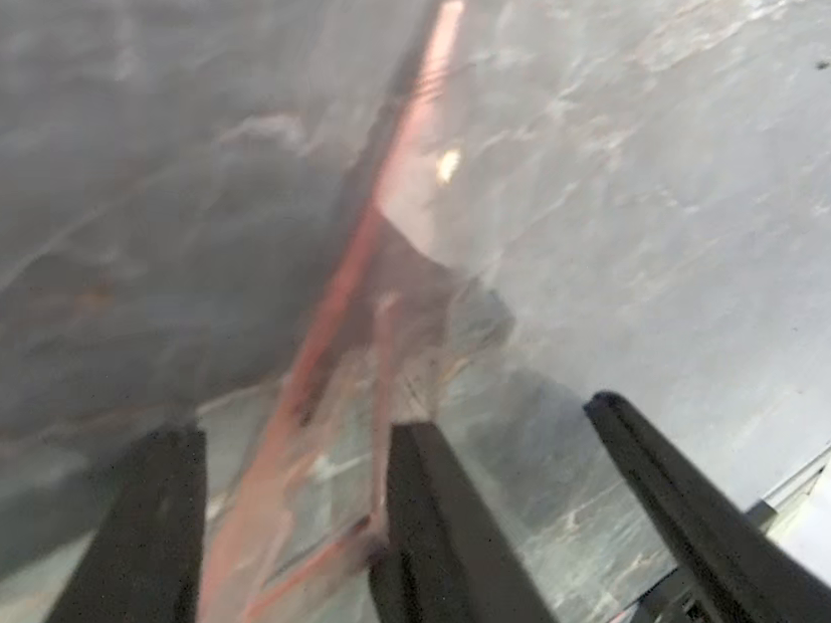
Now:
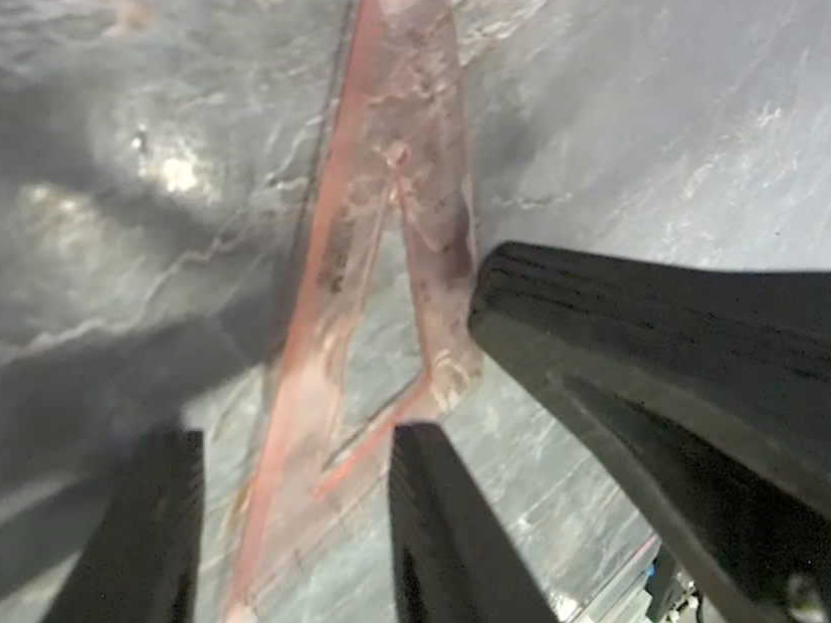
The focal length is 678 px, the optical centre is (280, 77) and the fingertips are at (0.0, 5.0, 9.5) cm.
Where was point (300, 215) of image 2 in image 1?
[566, 133]
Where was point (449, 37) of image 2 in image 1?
[680, 31]
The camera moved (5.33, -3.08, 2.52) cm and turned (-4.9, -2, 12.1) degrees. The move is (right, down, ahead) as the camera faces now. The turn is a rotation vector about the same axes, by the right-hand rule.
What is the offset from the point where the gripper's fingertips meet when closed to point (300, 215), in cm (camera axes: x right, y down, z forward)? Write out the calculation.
Same point in image 1: (566, 133)
Lens distortion: small
Without the rotation = (566, 133) rotated by (4.9, 2, -12.1) degrees = (594, 11)
Parallax in x = 594 - 300 = 294 px
Pixels from centre = 594 - 280 = 314 px
Depth = (focal length * move right - pixels from centre * move ahead) / parallax = (678 * 5.33 - 314 * 2.52) / 294 = (3613.74 - 791.28) / 294 = 2822.46 / 294 = 9.6 cm
Right of the camera: about 0.3 cm
Down from the camera: about 1.8 cm
Offset = (right, down, depth) - fingertips = (0.3, 1.8, 9.6) - (0.0, 5.0, 9.5) = (0.3, -3.2, 0.1) cm
Between the fingers? no
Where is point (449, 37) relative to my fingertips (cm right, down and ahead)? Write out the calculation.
Same point in image 1: (680, 31)
Lens distortion: small
Without the rotation = (680, 31) rotated by (4.9, 2, -12.1) degrees = (693, -118)
Parallax in x = 693 - 449 = 244 px
Pixels from centre = 693 - 280 = 413 px
Depth = (focal length * move right - pixels from centre * move ahead) / parallax = (678 * 5.33 - 413 * 2.52) / 244 = (3613.74 - 1040.76) / 244 = 2572.98 / 244 = 10.5 cm
Right of the camera = (x - centre x) * depth / focal length = (449 - 280) * 10.5 / 678 = 2.6 cm
Down from the camera = (y - centre y) * depth / focal length = (37 - 77) * 10.5 / 678 = -0.6 cm
Offset = (right, down, depth) - fingertips = (2.6, -0.6, 10.5) - (0.0, 5.0, 9.5) = (2.6, -5.6, 1.0) cm
Between the fingers? no
